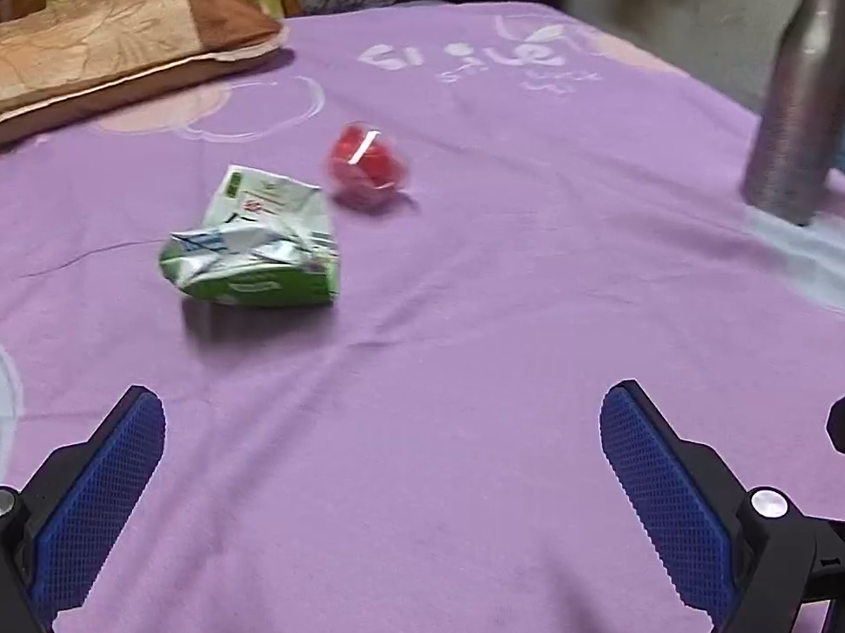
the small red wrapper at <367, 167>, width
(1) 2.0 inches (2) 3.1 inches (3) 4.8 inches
1
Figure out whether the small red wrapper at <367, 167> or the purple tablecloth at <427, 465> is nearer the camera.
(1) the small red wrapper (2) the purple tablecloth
2
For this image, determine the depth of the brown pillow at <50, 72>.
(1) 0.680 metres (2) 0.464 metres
2
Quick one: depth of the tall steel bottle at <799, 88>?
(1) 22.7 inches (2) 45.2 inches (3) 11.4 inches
3
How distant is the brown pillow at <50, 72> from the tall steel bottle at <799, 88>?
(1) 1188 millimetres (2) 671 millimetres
2
